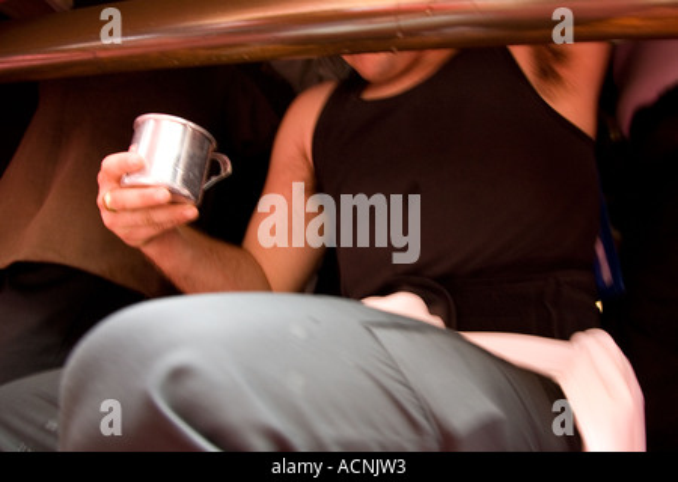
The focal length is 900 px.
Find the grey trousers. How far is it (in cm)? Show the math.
Pixel: (294, 380)
Edge pixels: (68, 371), (561, 398)
Size in pixels = sqrt((561 - 68)**2 + (398 - 371)**2) = 494 px
Real size ~ 43.9 cm
Depth = focal length * real size / size in pixels = 900 * 43.9 / 494 = 80.0 cm
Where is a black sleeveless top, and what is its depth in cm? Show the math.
Pixel: (467, 196)
Edge pixels: (338, 88), (597, 314)
Size in pixels = sqrt((597 - 338)**2 + (314 - 88)**2) = 344 px
Real size ~ 44.1 cm
Depth = focal length * real size / size in pixels = 900 * 44.1 / 344 = 115.4 cm
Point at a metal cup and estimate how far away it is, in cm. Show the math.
Pixel: (177, 157)
Edge pixels: (134, 131), (217, 181)
Size in pixels = sqrt((217 - 134)**2 + (181 - 131)**2) = 97 px
Real size ~ 11.3 cm
Depth = focal length * real size / size in pixels = 900 * 11.3 / 97 = 104.8 cm
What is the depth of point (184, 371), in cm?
77.0
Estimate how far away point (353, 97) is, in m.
1.305
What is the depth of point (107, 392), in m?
0.786
